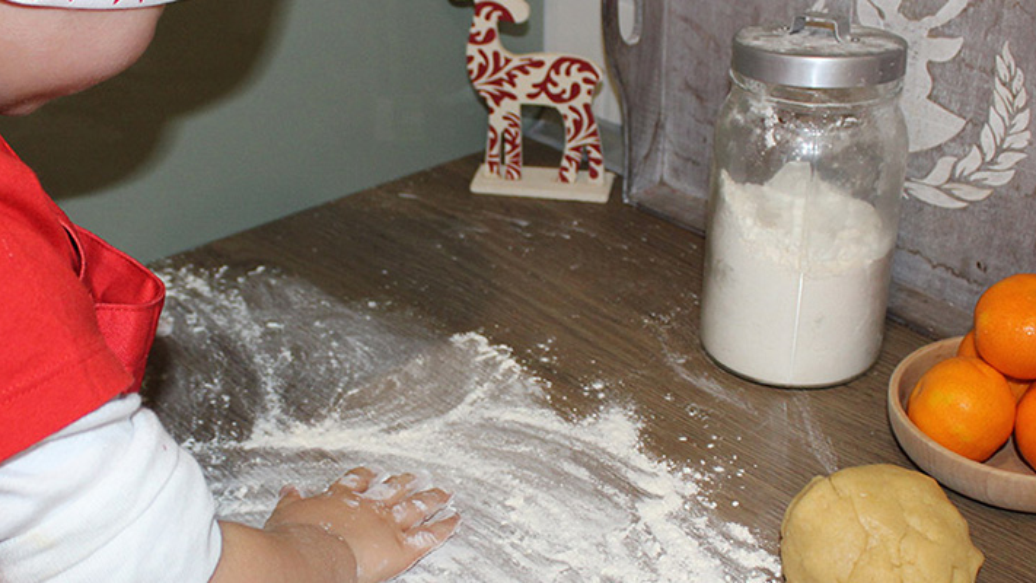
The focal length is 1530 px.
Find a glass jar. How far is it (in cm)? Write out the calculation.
Pixel: (803, 203)
Edge pixels: (784, 385), (826, 16)
Size in pixels = √((826 - 784)² + (385 - 16)²) = 371 px
Real size ≈ 22.0 cm
Distance from the camera = focal length × real size / size in pixels = 1530 × 22.0 / 371 = 90.7 cm
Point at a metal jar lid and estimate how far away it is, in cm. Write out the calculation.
Pixel: (819, 53)
Edge pixels: (733, 51), (905, 57)
Size in pixels = √((905 - 733)² + (57 - 51)²) = 172 px
Real size ≈ 9.5 cm
Distance from the camera = focal length × real size / size in pixels = 1530 × 9.5 / 172 = 84.5 cm
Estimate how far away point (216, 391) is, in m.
0.979
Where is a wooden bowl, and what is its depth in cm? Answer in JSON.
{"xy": [1010, 467], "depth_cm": 86.8}
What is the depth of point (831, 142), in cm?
89.3
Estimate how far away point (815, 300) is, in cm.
91.3
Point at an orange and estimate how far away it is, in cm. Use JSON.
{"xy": [1032, 325], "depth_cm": 83.6}
